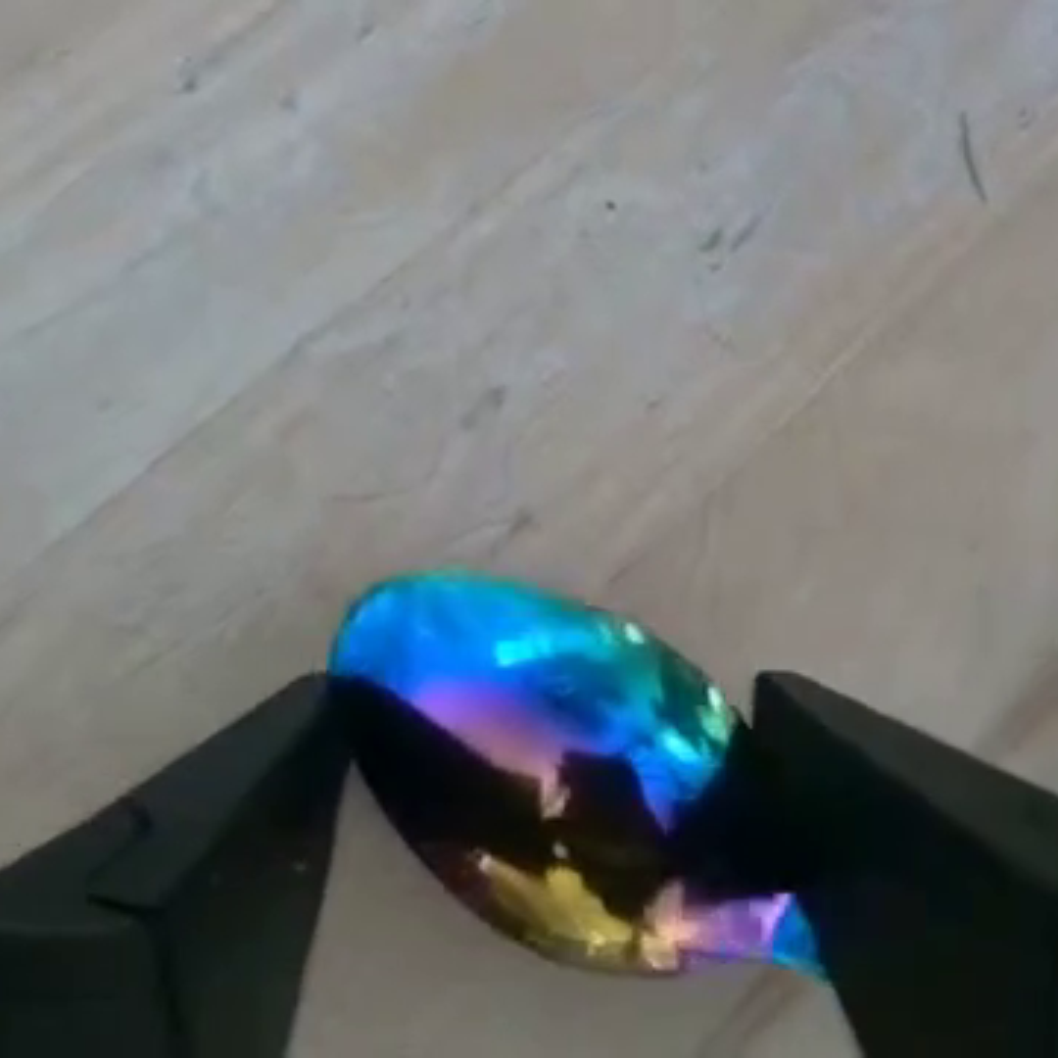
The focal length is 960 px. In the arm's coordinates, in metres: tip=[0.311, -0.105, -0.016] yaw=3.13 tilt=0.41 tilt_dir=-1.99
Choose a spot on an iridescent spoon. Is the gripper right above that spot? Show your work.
Iridescent spoon: pixel (568, 771)
Spot straight below the gripper: (539, 703)
Gap right in the image ≈ -0.003 m
Gap up in the image ≈ -0.003 m
Image right, in the arm's axes = (cos(yaw), sin(yaw)) = (cos(3.13), sin(3.13)) = (-1.000, 0.012)
Image up, in the arm's axes = (-sin(yaw), cos(yaw)) = (-0.012, -1.000)
Move = gap right · image right + gap up · image up = -0.003 · (-1.000, 0.012) + (-0.003) · (-0.012, -1.000) = (0.003, 0.003) m
Target = tip + move = (0.311, -0.105) + (0.003, 0.003) = (0.314, -0.102) m
Distance to move = √(0.003² + 0.003²) = 0.004 m
Lined up (within 0.02 m)? 0.004 < 0.02, so yes
